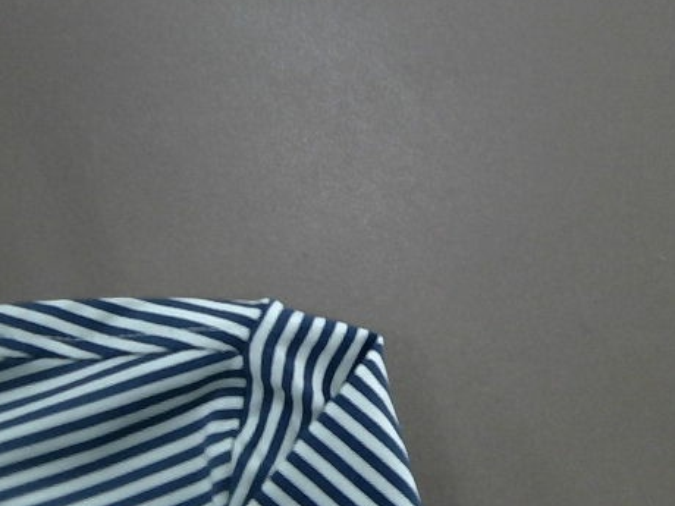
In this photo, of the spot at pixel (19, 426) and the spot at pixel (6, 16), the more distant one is the spot at pixel (6, 16).
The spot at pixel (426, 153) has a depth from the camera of 21.7 cm.
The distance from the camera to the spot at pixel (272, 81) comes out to 22.4 cm.
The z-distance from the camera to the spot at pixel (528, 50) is 23.0 cm.
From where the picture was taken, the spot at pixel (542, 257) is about 20.7 cm away.
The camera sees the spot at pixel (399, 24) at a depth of 23.3 cm.
